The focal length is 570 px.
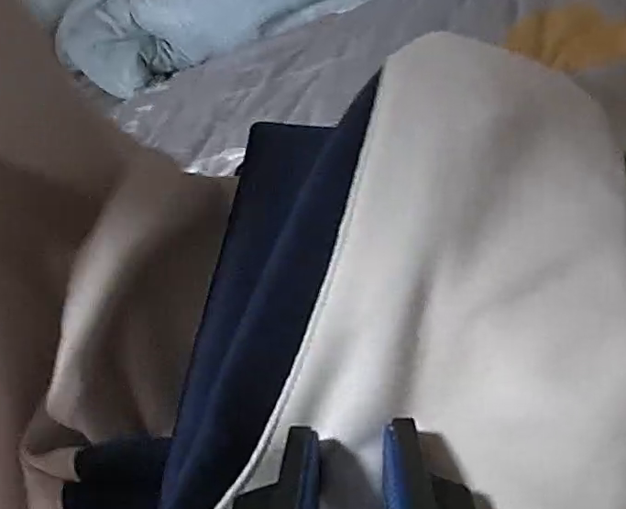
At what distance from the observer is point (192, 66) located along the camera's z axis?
697 millimetres

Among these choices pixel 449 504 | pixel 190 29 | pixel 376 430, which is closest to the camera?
pixel 449 504

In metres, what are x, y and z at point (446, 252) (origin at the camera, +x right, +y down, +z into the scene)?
(0.032, -0.001, 0.131)

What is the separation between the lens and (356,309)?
0.403 ft

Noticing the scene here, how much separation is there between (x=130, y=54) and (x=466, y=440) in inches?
28.24

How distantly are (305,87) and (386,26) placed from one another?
0.330ft

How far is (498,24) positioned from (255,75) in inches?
10.47

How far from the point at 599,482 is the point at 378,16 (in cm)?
50.4

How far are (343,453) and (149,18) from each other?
26.94 inches

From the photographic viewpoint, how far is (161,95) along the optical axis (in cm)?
66.4

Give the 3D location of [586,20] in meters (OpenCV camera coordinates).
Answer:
(0.189, -0.169, 0.340)

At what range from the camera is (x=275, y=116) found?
1.511ft

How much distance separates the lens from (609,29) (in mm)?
315

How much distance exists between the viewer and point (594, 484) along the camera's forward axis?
0.351 feet

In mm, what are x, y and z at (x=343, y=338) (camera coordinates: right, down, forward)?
(6, 18, 120)

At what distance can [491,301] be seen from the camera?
0.130 m

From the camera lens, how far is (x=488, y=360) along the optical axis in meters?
0.123

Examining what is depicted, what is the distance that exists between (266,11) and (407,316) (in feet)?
1.849

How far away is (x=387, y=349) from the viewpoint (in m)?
0.120

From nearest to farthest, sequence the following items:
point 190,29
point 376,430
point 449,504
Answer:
point 449,504, point 376,430, point 190,29

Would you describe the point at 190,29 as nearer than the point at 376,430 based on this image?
No

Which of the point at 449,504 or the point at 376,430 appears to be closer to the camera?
the point at 449,504
